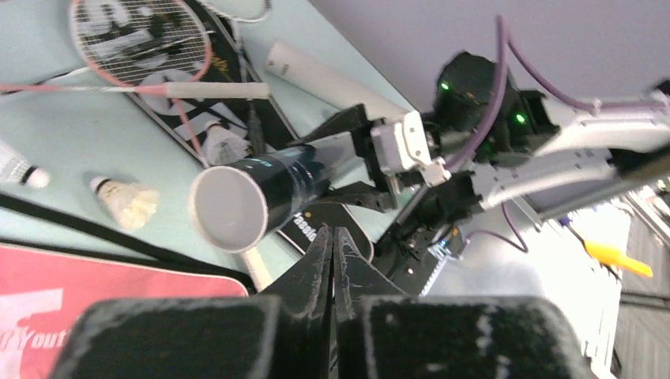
Check whether the white shuttlecock @ x=129, y=199 lies right of the TCP. Answer: No
Distance from the jaw tips to the pink cover @ x=52, y=282 along the approach axis, in centimeters? Answer: Around 9.1 cm
For alignment with the pink cover @ x=52, y=282, is a left correction of the hand required? Answer: Yes
In the direction the fingers point, how far is the white shuttlecock @ x=129, y=199 ahead of the jaws, in centimeters? Answer: Around 19.6 cm
